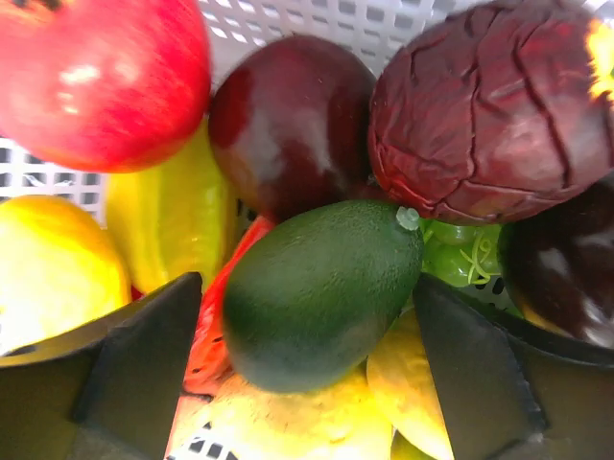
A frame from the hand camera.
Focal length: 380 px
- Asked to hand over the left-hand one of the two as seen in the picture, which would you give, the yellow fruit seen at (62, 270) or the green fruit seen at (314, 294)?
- the yellow fruit
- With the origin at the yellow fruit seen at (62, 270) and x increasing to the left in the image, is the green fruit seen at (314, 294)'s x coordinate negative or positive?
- negative
